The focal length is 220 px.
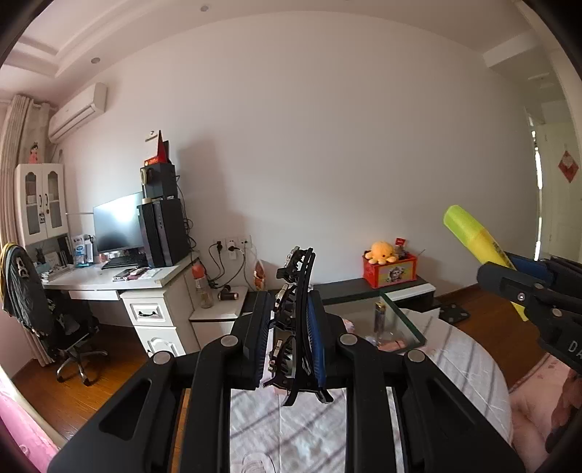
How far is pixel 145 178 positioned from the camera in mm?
1045

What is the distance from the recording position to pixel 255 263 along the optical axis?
1467 millimetres

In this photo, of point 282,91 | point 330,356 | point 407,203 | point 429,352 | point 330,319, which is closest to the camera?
point 330,356

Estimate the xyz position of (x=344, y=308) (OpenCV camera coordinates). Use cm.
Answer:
(15.1, 17.6, 54.3)

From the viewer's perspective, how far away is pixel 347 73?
1243mm

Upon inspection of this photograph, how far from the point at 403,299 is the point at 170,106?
6.614 ft

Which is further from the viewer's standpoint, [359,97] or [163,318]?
[359,97]

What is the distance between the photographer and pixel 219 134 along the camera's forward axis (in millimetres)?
1316

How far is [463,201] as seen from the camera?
1.414 m

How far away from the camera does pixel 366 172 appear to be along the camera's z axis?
1.379m

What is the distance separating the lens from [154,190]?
1091 millimetres

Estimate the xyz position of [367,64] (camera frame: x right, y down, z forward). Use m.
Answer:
(0.618, -1.316, 1.223)

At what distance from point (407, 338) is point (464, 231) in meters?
0.353

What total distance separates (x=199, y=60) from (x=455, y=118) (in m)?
2.129

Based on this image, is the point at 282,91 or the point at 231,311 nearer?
the point at 231,311

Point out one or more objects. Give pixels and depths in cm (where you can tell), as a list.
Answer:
- white wall (346, 163): 136.7 cm
- striped white bed sheet (291, 433)

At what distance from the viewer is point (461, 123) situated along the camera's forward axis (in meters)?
1.292

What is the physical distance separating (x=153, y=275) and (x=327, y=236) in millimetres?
1069
